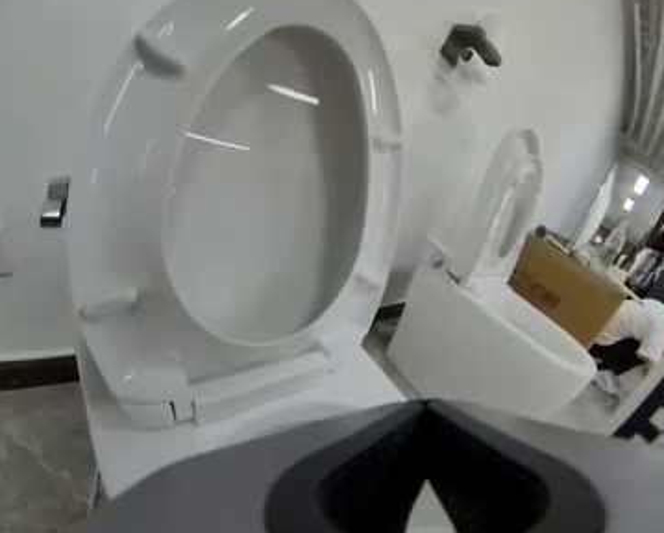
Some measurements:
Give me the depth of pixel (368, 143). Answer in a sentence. Relative to the camera, pixel (368, 143) sits at a depth of 31 cm.
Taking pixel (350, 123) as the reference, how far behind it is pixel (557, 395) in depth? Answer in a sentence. Measured from the camera, pixel (557, 395) sits behind pixel (350, 123) by 25 cm.
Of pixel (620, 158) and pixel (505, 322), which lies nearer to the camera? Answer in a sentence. Between pixel (620, 158) and pixel (505, 322), the one closer to the camera is pixel (505, 322).
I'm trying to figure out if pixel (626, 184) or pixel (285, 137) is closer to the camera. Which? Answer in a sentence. Of pixel (626, 184) and pixel (285, 137), the one in front from the camera's view is pixel (285, 137).
